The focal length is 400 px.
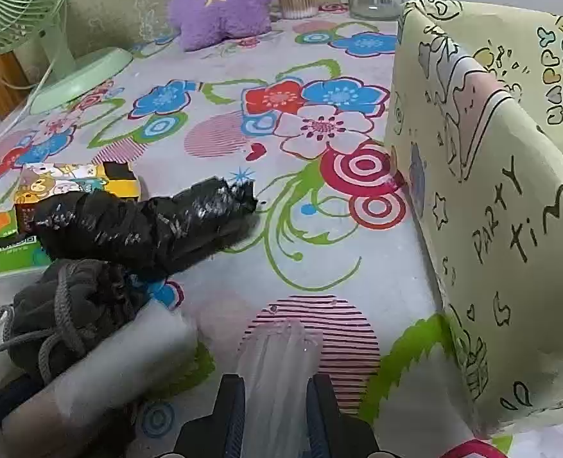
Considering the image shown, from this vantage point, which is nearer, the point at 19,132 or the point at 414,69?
the point at 414,69

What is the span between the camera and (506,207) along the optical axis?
0.266 ft

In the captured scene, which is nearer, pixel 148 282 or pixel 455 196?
pixel 455 196

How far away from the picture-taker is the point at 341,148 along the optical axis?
0.25 metres

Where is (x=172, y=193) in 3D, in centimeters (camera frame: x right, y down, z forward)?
(-6.9, -2.4, 24.6)

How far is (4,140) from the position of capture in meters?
0.42

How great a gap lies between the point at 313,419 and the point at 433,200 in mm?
95

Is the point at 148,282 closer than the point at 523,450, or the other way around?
the point at 523,450

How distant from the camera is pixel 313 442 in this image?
89 mm

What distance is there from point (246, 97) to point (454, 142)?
0.25m

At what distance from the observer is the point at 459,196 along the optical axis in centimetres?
11.7

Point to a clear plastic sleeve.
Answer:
[271, 426]

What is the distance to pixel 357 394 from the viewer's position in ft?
0.45

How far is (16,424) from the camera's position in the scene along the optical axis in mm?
114

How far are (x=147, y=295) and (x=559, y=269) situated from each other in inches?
6.53

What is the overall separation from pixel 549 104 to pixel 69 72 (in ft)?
1.87

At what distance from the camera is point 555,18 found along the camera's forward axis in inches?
5.71

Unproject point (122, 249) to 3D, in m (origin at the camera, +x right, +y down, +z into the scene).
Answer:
(-0.072, 0.008, 0.168)
